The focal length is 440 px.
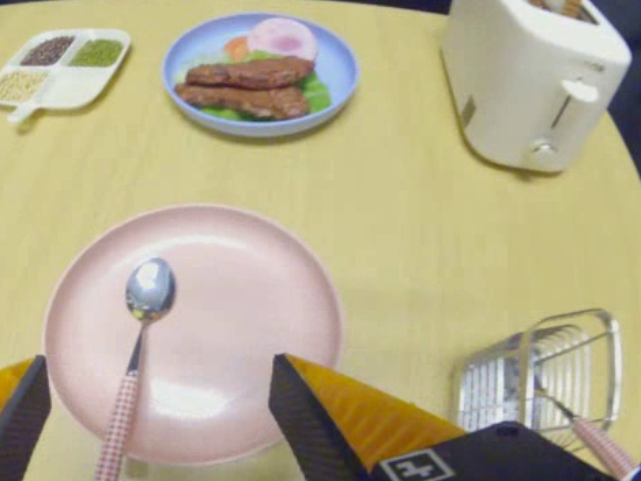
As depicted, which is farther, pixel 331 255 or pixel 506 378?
pixel 331 255

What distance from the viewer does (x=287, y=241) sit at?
314 mm

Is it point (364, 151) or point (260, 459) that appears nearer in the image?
point (260, 459)

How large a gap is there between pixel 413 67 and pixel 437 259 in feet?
0.924

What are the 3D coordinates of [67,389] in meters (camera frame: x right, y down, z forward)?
(-0.147, 0.115, 0.229)

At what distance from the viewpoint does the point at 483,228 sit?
1.230 ft

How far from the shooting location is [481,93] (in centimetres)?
36.8

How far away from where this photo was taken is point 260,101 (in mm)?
371

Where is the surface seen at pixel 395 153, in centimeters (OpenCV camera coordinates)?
(7.5, -9.1, 41.0)

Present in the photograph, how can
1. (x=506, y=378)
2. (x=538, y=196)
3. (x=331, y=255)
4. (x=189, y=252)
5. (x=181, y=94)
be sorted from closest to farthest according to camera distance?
(x=506, y=378) → (x=189, y=252) → (x=331, y=255) → (x=181, y=94) → (x=538, y=196)

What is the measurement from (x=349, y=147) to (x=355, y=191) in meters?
0.056

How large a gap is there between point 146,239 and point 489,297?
10.85 inches

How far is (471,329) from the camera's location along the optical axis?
32.1 cm

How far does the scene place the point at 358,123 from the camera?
16.74 inches

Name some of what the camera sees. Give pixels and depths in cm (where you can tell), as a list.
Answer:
- spoon [135,360]: 25.8 cm
- white toaster [530,67]: 29.7 cm
- white divided dish [61,70]: 37.5 cm
- checked pink handle [598,444]
- wire cutlery holder [547,367]
- pink plate [241,278]: 31.1 cm

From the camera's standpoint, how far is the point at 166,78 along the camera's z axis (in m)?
0.377

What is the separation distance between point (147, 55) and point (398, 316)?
0.413 meters

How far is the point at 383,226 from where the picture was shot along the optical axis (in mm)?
362
